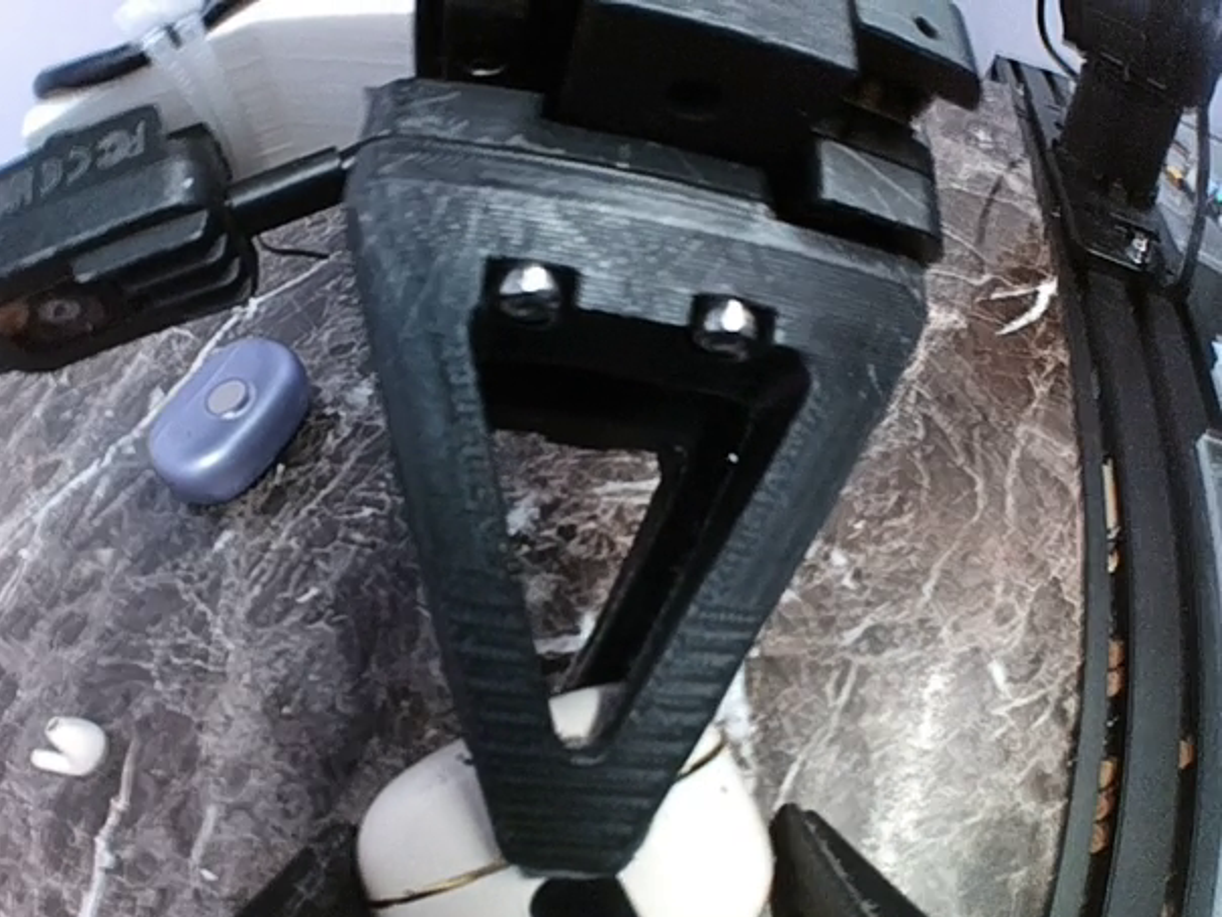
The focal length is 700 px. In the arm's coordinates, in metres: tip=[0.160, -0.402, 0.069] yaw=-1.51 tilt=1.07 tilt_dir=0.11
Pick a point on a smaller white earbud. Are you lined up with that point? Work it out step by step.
Smaller white earbud: pixel (77, 739)
Spot straight below the gripper: (574, 857)
Error right in the picture ≈ -0.146 m
Error up in the picture ≈ 0.025 m
Picture right, in the arm's axes = (cos(yaw), sin(yaw)) = (cos(-1.51), sin(-1.51)) = (0.061, -0.998)
Picture up, in the arm's axes = (-sin(yaw), cos(yaw)) = (0.998, 0.061)
Move = error right · picture right + error up · picture up = -0.146 · (0.061, -0.998) + 0.025 · (0.998, 0.061) = (0.016, 0.147) m
New position = tip + move = (0.160, -0.402) + (0.016, 0.147) = (0.176, -0.255) m
Length of the move = √(0.016² + 0.147²) = 0.148 m
Lined up (within 0.02 m)? 0.148 ≥ 0.02, so no
